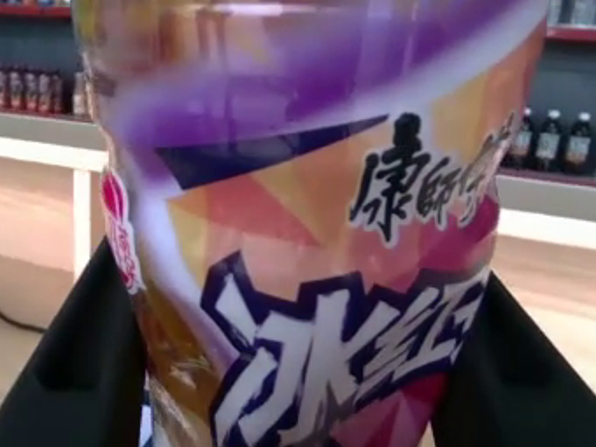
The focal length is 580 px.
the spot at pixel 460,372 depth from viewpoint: 3.5 inches
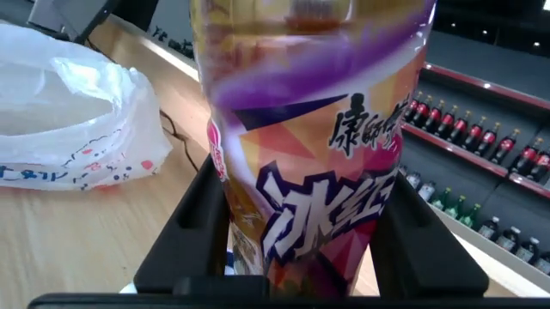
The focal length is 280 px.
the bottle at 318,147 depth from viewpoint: 2.6 inches
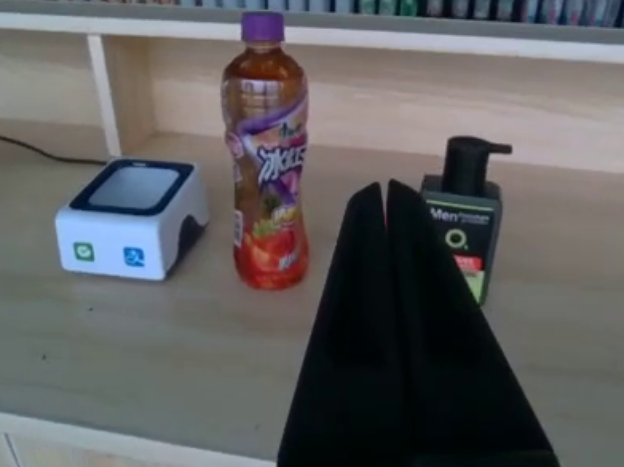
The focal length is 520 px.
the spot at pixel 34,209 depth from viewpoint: 21.1 inches
